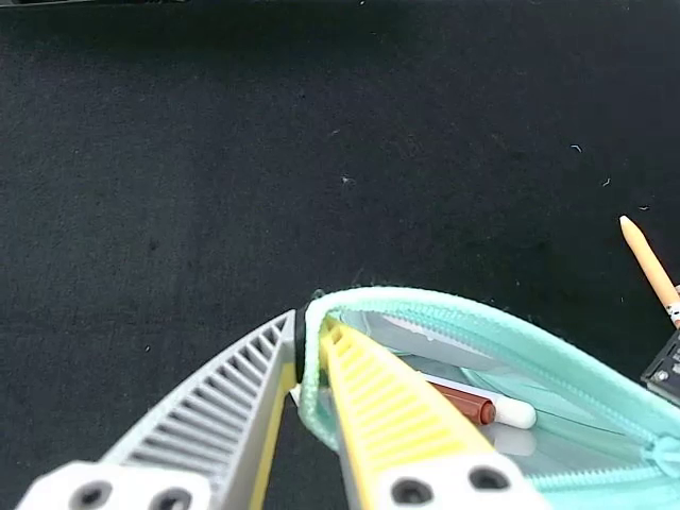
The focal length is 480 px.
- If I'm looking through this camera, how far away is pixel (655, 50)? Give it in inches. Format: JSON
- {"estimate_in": 13.4}
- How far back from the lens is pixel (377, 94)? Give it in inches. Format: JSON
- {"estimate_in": 13.0}
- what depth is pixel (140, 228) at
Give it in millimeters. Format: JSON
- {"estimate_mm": 305}
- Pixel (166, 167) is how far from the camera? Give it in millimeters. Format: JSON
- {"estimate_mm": 315}
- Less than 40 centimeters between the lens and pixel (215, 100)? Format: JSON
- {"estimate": true}
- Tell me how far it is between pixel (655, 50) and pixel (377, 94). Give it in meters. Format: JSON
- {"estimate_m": 0.200}
